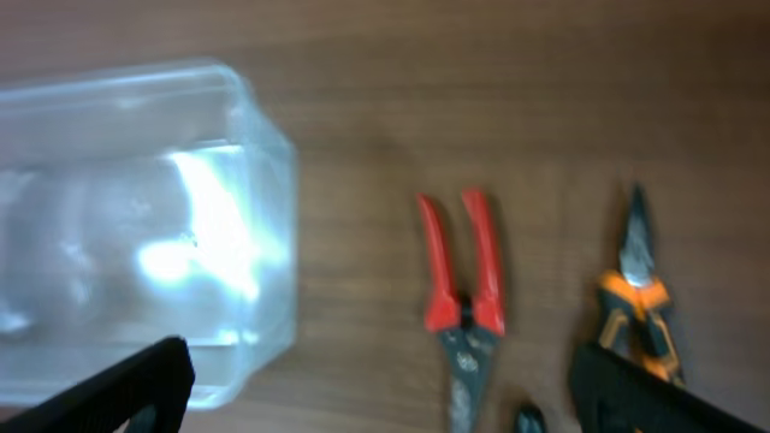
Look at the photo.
> What's the sideways correction so the jaws line up with the red-handled pliers at [466, 322]? Tell me briefly.
Maybe 5.5 centimeters to the right.
> Compute the distance between the fingertips and the container at [148, 179]. Answer in a sentence.
The container at [148, 179] is 30.7 centimeters away.
> Is the orange-and-black pliers at [634, 301] sitting left or right of the fingertips? Tell me briefly.
Going by the photo, right.
> Robot, how far forward along the tool axis is the red-handled pliers at [466, 322] from your fingertips? Tell me briefly.
Around 13.4 centimeters forward.
> How much more must the gripper move forward for its fingers to be level with the orange-and-black pliers at [634, 301]? Tell me briefly.
About 12.3 centimeters along the axis.
